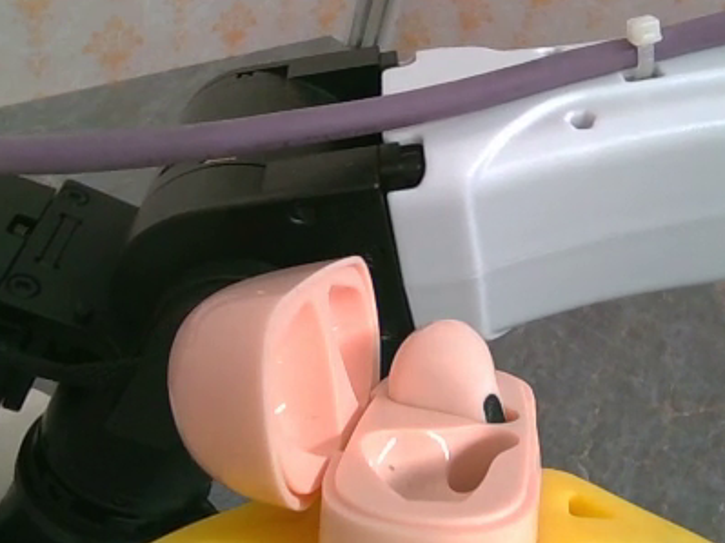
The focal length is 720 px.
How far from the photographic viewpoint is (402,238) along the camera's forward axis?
146mm

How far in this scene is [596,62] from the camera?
0.150m

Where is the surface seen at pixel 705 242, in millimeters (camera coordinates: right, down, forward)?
(77, -7, 155)

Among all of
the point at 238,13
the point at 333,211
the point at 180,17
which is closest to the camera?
the point at 333,211

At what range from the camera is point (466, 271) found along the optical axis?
151mm

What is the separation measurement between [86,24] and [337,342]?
645 mm

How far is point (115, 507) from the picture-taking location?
0.702 ft

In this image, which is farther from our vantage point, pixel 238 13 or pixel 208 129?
pixel 238 13

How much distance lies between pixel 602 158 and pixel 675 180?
0.017 m

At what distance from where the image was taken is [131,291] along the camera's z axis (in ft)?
0.512

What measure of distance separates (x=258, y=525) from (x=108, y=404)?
128 mm

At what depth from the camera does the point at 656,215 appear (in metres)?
0.150

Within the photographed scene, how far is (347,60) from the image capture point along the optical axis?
18.3 centimetres

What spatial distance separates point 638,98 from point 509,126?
0.094ft

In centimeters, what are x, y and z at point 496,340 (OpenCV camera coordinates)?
(10.4, 5.3, 54.9)

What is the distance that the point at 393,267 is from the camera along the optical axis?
14.9 centimetres

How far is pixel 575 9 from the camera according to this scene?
73.1cm

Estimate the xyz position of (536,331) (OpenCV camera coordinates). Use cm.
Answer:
(14.0, 4.8, 56.7)

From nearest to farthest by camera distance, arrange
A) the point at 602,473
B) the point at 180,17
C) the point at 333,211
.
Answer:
the point at 333,211
the point at 602,473
the point at 180,17

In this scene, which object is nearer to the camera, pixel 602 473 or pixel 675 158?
pixel 675 158

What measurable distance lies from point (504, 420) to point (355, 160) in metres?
0.078

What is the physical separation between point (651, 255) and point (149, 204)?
0.111 meters
